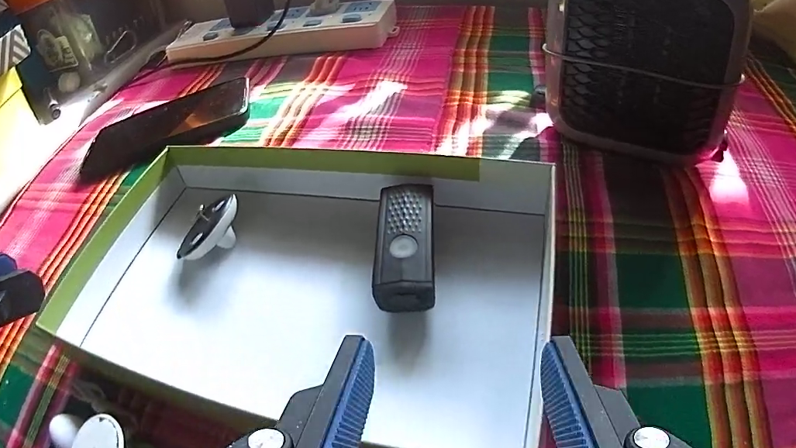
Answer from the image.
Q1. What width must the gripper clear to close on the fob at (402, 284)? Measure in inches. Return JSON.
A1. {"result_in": 1.0}

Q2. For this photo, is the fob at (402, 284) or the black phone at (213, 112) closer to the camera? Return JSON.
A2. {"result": "fob"}

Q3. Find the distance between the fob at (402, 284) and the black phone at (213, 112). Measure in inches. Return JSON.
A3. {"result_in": 9.8}

